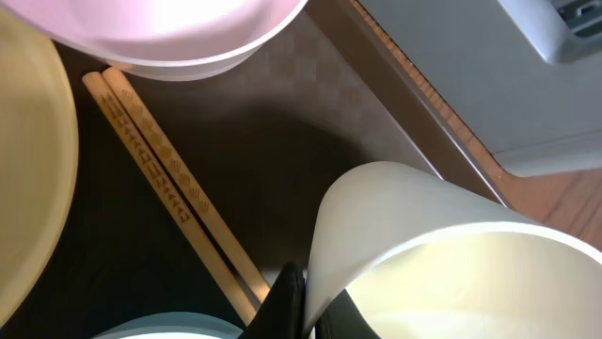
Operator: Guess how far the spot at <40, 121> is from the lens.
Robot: 113 millimetres
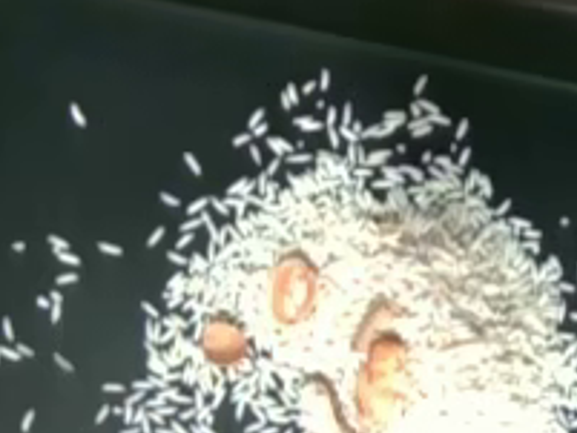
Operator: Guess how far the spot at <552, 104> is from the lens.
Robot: 269 millimetres
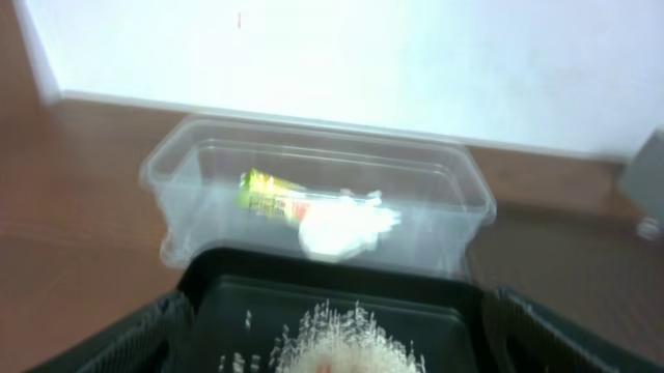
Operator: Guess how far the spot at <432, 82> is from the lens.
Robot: 566 millimetres
